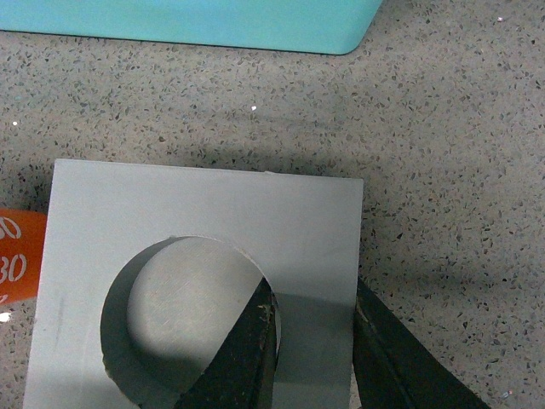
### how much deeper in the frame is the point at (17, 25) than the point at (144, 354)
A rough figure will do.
7 centimeters

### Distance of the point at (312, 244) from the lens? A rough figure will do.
9 centimeters

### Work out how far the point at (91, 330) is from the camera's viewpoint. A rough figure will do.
9 centimeters

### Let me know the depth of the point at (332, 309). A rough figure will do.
9 centimeters

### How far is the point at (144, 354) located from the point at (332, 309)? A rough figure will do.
6 centimeters

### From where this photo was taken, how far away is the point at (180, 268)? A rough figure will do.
10 centimeters

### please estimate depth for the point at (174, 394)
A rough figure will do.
10 centimeters

